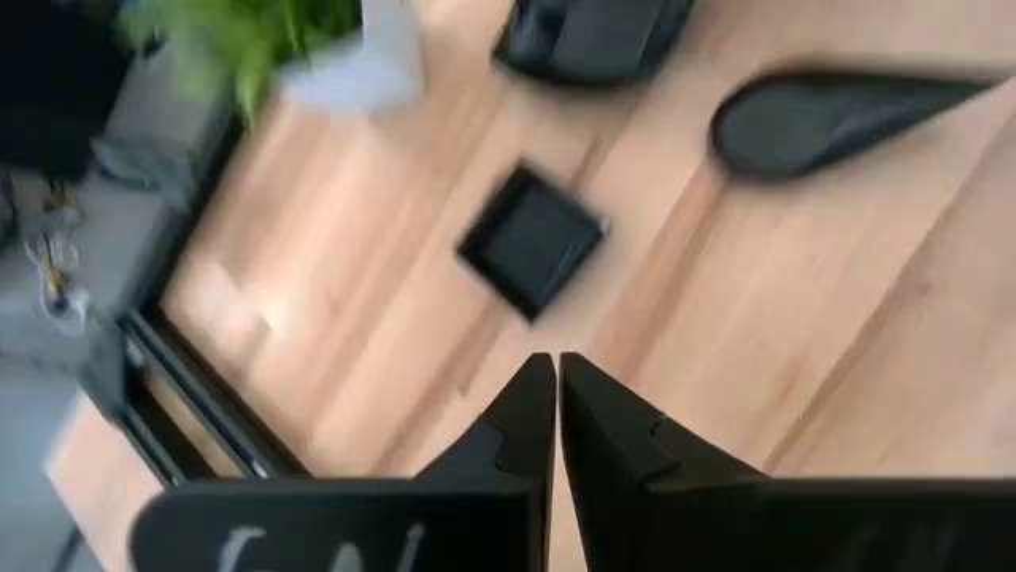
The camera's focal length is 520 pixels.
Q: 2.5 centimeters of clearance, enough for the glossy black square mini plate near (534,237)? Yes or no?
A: No.
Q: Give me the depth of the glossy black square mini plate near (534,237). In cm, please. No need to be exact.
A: Around 27 centimeters.
